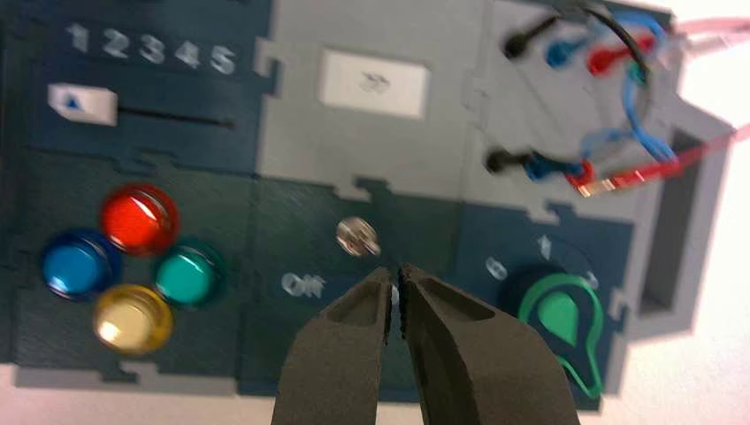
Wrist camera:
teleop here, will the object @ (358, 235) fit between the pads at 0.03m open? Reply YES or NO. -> YES
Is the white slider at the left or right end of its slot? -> The white slider is at the left end of its slot.
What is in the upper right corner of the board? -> It is a bunch of cables with black, blue and red plugs.
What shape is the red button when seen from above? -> The red button is round.
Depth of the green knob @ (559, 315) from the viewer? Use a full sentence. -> The range from the camera to the green knob @ (559, 315) is 0.177m.
